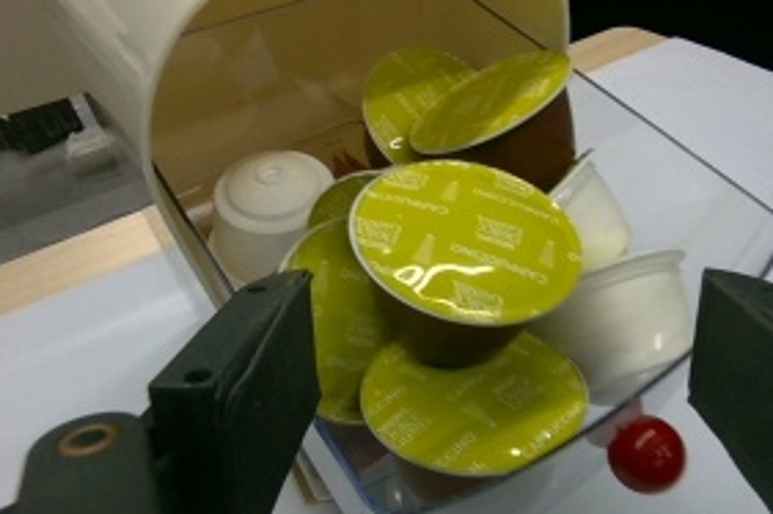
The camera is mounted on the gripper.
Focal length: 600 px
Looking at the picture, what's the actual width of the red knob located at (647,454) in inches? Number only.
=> 0.6
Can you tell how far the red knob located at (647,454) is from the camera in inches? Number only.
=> 5.1
